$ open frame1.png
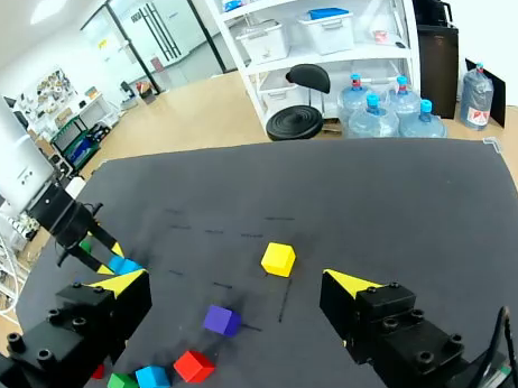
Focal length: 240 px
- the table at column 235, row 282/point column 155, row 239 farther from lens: point column 155, row 239
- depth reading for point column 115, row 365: 250 millimetres
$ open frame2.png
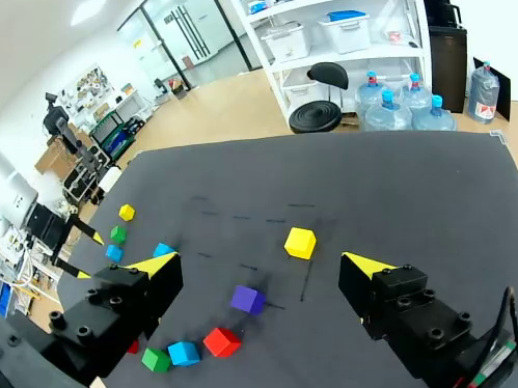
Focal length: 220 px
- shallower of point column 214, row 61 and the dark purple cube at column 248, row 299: the dark purple cube at column 248, row 299
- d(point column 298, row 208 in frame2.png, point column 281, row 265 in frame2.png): 97 millimetres
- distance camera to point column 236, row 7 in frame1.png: 1245 millimetres
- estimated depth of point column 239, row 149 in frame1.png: 508 millimetres
